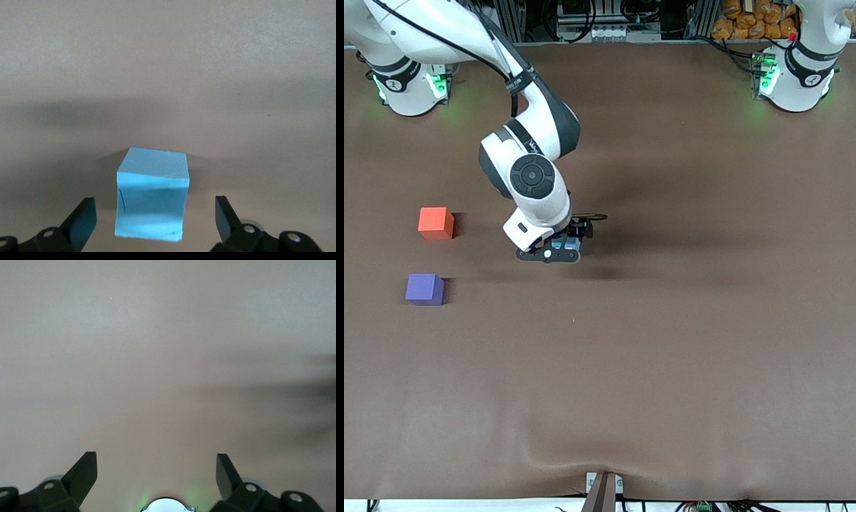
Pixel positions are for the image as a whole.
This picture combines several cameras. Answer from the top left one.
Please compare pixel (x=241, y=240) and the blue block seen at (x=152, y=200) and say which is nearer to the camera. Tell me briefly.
Pixel (x=241, y=240) is the nearer one.

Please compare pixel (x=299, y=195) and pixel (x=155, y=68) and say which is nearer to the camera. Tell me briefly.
Pixel (x=155, y=68) is the nearer one.

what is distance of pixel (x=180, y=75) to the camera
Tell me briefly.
Roughly 0.198 m.

